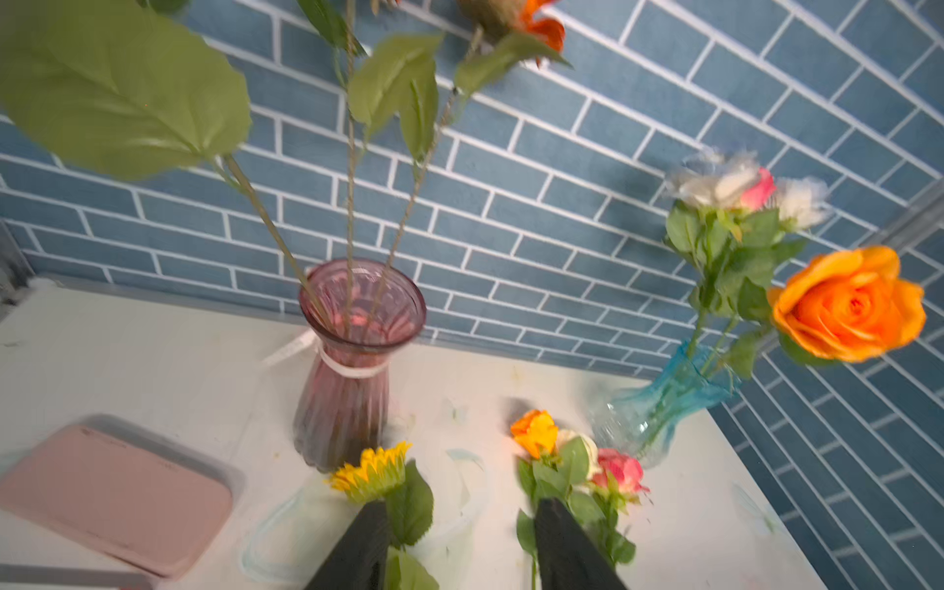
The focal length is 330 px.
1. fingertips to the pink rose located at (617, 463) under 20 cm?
no
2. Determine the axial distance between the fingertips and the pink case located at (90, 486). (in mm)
128 mm
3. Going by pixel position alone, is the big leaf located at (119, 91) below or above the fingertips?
above
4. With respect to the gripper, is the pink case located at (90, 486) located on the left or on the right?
left
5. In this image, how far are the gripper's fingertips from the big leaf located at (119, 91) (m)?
0.202 m
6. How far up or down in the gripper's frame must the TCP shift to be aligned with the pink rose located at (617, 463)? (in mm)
down by 291 mm
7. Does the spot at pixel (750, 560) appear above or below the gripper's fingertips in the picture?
below
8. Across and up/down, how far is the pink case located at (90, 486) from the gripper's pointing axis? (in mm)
left by 318 mm, down by 160 mm
